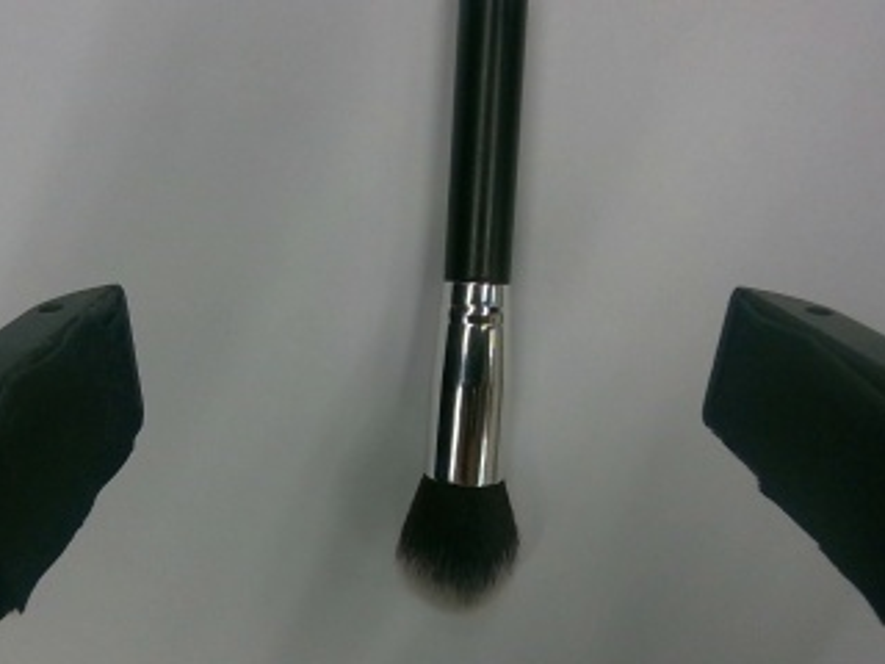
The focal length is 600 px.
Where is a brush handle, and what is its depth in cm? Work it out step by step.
Location: (490, 56)
Edge pixels: (454, 139), (515, 142)
Span in pixels = √((515 - 454)² + (142 - 139)²) = 61 px
Physical span ≈ 1.5 cm
Distance = focal length · physical span / span in pixels = 600 · 1.5 / 61 = 14.8 cm
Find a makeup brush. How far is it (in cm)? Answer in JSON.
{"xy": [460, 540], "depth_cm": 14.8}
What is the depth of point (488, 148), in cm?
14.4
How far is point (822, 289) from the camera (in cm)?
15.7
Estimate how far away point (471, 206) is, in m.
0.146
